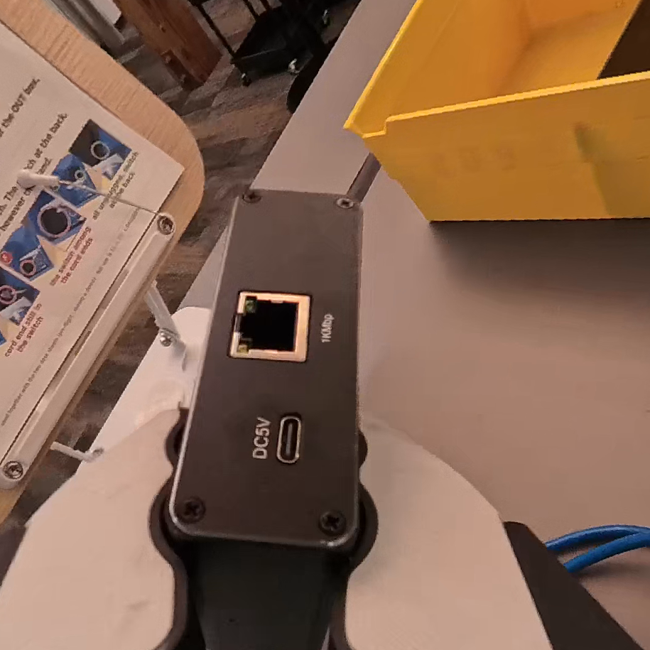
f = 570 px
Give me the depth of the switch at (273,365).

About 9.7 cm.

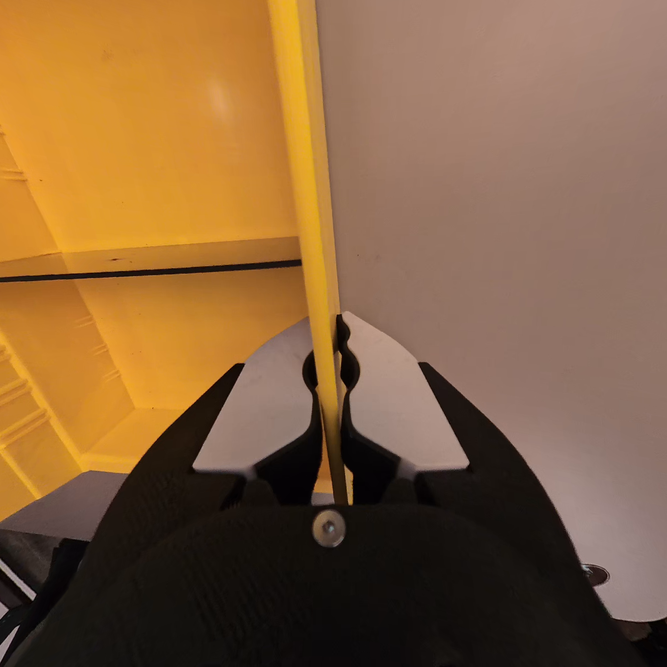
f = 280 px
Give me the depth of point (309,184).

About 7.0 cm.

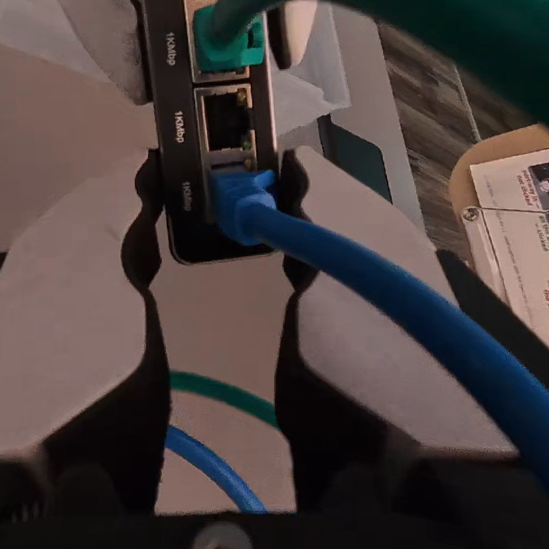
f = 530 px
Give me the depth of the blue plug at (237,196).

About 10.6 cm.

